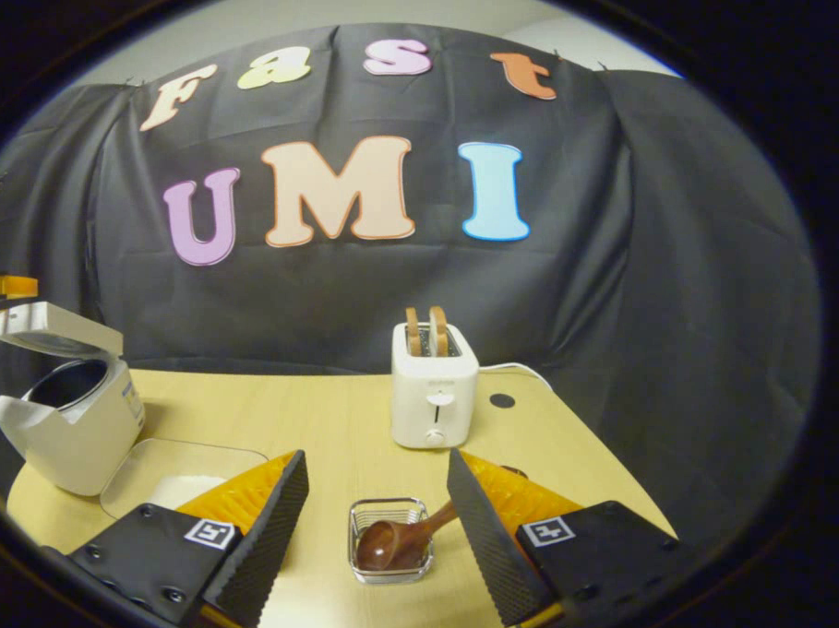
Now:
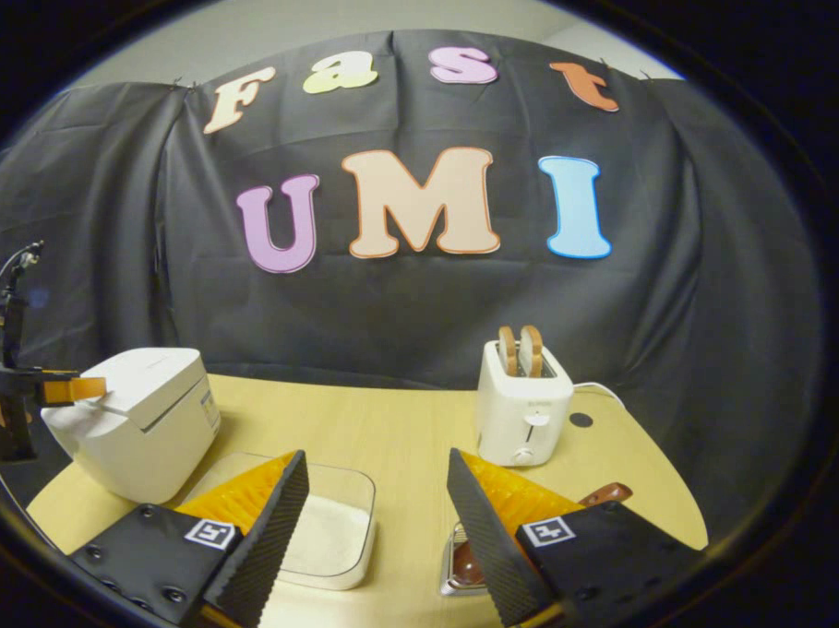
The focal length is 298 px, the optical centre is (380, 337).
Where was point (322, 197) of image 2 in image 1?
[242, 190]
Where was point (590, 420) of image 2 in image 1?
[512, 401]
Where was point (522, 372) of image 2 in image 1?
[429, 352]
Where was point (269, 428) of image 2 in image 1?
[194, 420]
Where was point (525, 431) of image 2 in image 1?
[431, 411]
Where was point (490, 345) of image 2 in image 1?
[400, 327]
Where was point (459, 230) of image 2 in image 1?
[372, 216]
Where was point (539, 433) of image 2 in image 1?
[446, 413]
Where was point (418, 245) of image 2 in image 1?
[333, 233]
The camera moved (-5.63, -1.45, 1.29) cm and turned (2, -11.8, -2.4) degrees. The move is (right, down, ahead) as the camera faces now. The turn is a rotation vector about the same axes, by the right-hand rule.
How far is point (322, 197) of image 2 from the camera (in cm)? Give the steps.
Match in image 1: (242, 190)
Lens distortion: too large to triangulate
Estimated depth ≈ 68.7 cm
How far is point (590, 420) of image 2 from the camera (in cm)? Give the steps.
Match in image 1: (512, 401)
Lens distortion: too large to triangulate
Estimated depth ≈ 48.2 cm
